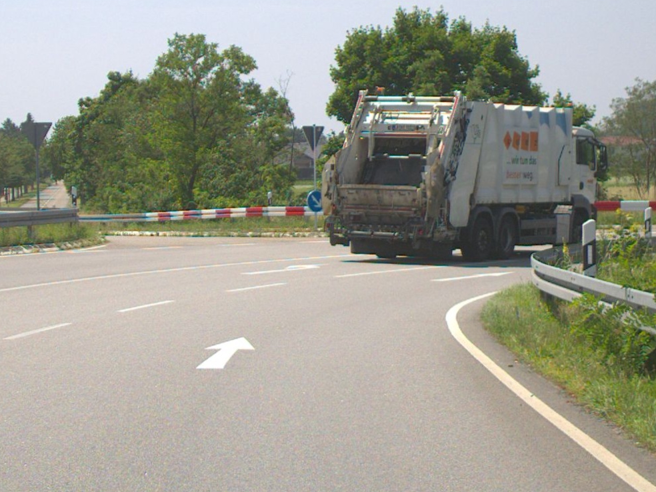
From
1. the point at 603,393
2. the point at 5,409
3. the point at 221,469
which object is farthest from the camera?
the point at 603,393

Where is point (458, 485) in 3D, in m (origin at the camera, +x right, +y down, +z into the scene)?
(0.69, 1.27, 12.19)

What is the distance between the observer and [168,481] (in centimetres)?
1213

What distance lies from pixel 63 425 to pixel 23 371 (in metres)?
4.51

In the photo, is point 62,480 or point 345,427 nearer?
point 62,480

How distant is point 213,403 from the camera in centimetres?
1671

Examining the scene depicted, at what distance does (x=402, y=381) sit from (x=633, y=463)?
18.4ft

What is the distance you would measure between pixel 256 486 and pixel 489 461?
1818mm

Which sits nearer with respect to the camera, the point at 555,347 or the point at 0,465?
the point at 0,465

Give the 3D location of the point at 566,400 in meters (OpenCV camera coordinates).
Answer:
(1.80, 1.16, 17.34)

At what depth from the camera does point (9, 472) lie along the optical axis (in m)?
12.4

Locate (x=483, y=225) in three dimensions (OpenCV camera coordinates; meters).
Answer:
(3.30, -0.43, 48.88)

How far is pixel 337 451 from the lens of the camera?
13.7m

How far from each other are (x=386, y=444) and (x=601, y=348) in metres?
7.81

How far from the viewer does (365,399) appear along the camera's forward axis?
17.1 metres

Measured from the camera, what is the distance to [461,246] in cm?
4823

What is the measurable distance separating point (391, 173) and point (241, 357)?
28.2m

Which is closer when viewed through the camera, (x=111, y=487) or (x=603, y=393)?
(x=111, y=487)

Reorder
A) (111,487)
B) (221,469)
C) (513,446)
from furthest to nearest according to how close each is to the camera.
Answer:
(513,446)
(221,469)
(111,487)

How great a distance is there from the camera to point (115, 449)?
1360 cm

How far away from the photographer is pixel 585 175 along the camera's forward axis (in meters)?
53.2

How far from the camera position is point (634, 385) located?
16582 mm

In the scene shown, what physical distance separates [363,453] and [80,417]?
2725 mm
